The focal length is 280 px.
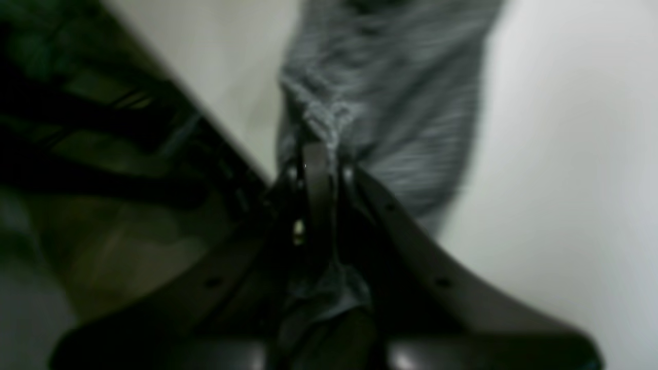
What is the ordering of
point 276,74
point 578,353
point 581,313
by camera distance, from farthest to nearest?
point 276,74 → point 581,313 → point 578,353

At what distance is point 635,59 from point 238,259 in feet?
0.753

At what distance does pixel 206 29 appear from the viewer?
22.0 cm

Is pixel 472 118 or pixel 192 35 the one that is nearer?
pixel 472 118

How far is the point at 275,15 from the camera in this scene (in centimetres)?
20.5

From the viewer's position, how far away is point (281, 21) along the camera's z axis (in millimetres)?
203

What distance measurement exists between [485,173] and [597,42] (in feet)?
0.325

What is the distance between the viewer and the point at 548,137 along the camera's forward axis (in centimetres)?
15.9

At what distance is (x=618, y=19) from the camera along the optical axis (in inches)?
6.25

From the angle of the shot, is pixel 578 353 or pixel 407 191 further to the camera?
pixel 407 191

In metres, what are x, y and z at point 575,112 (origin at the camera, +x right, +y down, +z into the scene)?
(0.138, -0.041, 0.157)

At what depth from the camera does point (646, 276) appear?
141mm

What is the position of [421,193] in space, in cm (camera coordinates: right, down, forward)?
(5.1, 0.5, 15.9)

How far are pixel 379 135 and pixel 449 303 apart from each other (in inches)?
4.92

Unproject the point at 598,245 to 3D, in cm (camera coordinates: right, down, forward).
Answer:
(14.1, 3.2, 14.7)

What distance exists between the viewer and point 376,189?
9.1cm

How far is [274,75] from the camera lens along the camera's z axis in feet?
0.648

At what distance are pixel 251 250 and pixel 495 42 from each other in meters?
0.187

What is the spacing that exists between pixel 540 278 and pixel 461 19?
0.509 feet

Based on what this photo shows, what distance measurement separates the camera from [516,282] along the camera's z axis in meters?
0.153

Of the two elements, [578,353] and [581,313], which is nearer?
[578,353]

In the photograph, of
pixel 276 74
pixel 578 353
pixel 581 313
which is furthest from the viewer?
pixel 276 74

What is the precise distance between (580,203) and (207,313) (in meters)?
0.188
